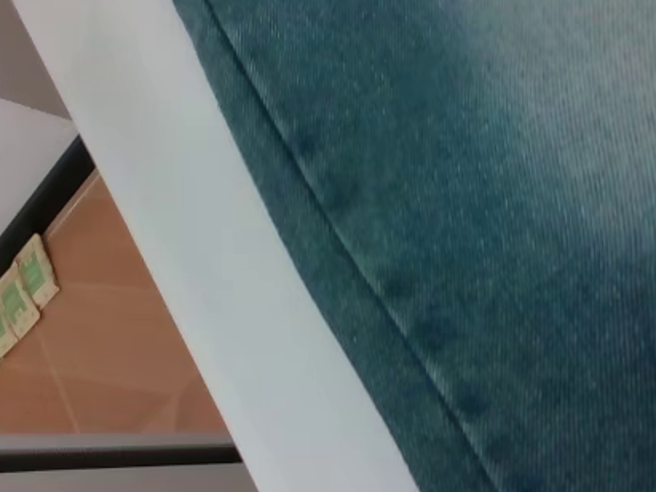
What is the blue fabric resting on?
A smooth white surface.
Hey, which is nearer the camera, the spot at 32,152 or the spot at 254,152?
The spot at 254,152 is closer to the camera.
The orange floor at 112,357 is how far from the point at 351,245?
roughly 1221 millimeters
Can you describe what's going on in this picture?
A close-up view shows faded blue denim-like fabric with a long seam running near its edge, lying on a white surface. Beyond the surface there is an orange-brown floor with some dark edging. A few small pale green and cream items are at the left side.
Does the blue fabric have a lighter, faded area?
Yes, it does.
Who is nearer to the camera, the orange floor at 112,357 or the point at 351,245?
The point at 351,245, it seems.
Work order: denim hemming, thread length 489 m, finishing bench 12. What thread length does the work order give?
The work order gives a thread length of 489 m.
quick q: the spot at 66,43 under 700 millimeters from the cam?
Yep.
